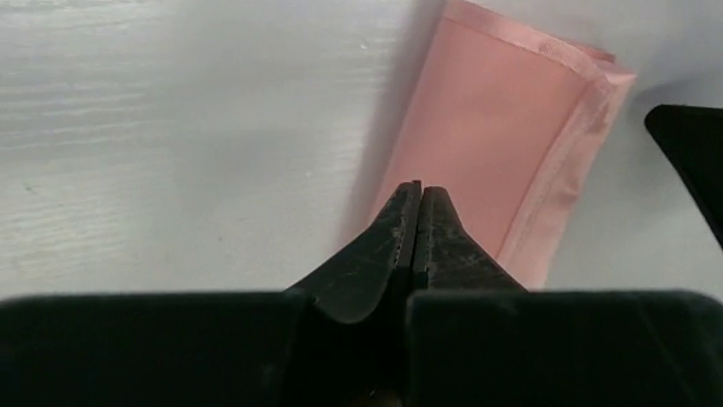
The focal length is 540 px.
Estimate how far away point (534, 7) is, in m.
0.229
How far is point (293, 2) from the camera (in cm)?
19.1
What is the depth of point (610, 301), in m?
0.034
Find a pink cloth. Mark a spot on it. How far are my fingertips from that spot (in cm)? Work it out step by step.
Where the fingertips would meet: pixel (422, 195), depth ≈ 14.9 cm
Pink cloth: pixel (515, 106), depth ≈ 20.8 cm
Ahead = object depth - fingertip depth = 20.8 - 14.9 = 5.9 cm
Right of the fingertips ≈ 3.3 cm
Down from the fingertips ≈ -2.7 cm
Total distance = sqrt(ahead^2 + right^2 + down^2) = sqrt(5.9^2 + 3.3^2 + (-2.7)^2) = 7.3 cm
